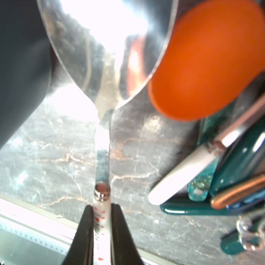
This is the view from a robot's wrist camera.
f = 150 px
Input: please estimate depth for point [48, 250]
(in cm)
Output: Maybe 29.4 centimeters.
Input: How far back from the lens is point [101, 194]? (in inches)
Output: 3.0 inches from the camera.
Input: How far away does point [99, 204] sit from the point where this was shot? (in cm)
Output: Point [99, 204] sits about 7.8 centimeters away.
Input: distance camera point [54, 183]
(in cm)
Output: Depth: 15.7 centimeters.
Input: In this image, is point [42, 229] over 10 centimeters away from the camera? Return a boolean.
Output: true
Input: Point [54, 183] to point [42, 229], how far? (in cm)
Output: Just about 15.0 centimeters.
